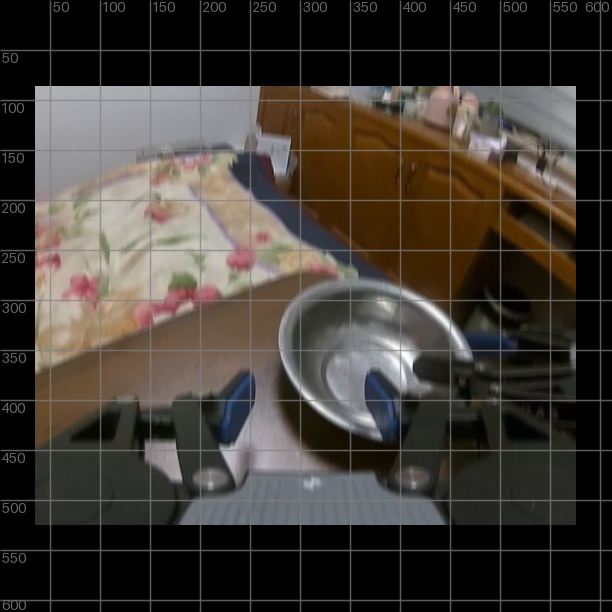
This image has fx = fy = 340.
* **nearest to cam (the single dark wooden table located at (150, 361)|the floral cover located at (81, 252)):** The single dark wooden table
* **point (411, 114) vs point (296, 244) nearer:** Point (296, 244)
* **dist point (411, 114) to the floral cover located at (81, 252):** 146.3 cm
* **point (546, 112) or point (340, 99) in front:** Point (546, 112)
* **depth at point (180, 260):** 73.1 cm
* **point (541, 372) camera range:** 15.2 cm
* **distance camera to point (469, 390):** 18.4 cm
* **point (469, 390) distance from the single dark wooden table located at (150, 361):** 21.1 cm
